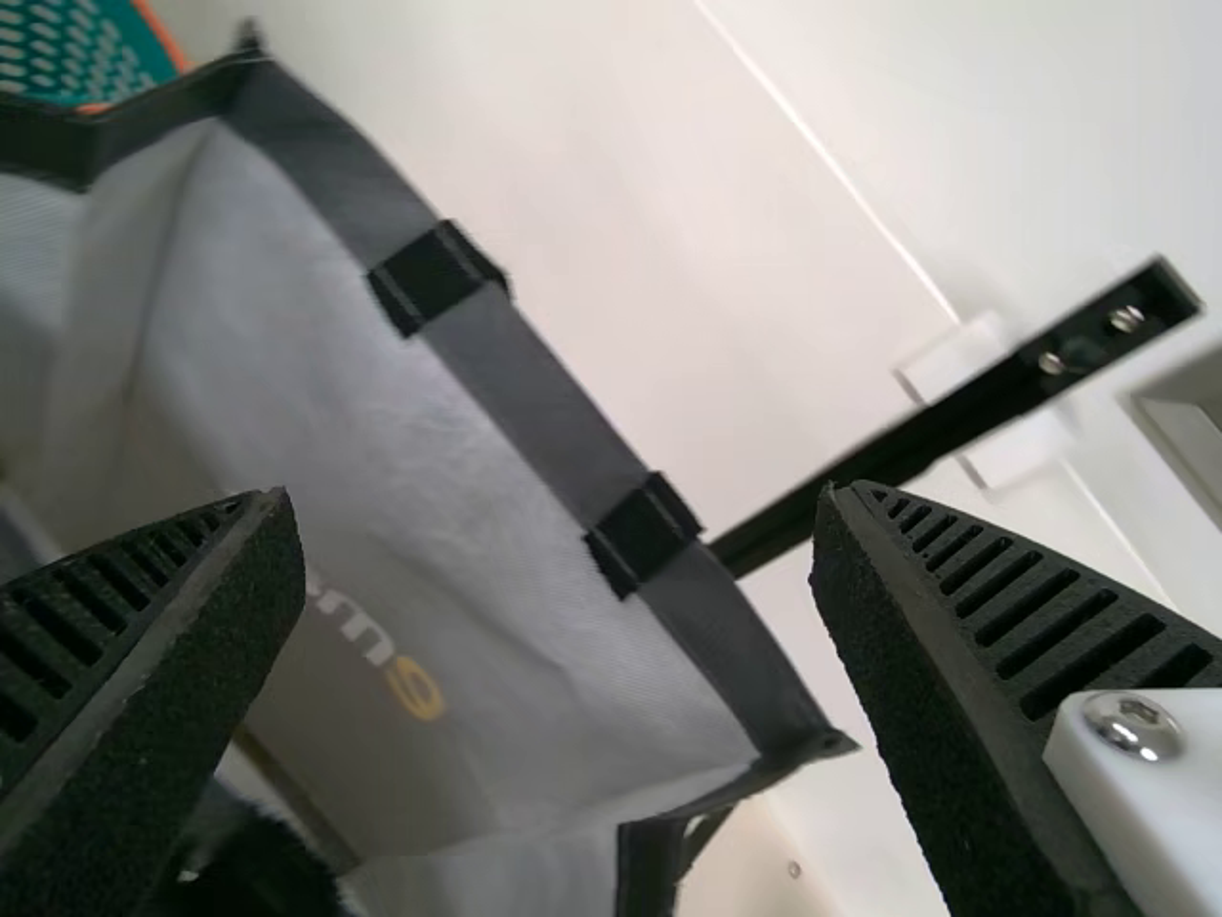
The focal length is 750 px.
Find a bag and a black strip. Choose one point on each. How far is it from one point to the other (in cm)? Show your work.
Bag: pixel (417, 415), depth ≈ 26.3 cm
Black strip: pixel (652, 526), depth ≈ 24.5 cm
Offset across the image ≈ 8.9 cm
Depth offset = 26.3 - 24.5 = 1.8 cm
Total distance = √(offset across the image² + depth offset²) = √(8.9² + 1.8²) = 9.1 cm
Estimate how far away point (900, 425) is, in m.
0.518
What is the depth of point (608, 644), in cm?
26.6
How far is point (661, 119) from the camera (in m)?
0.554
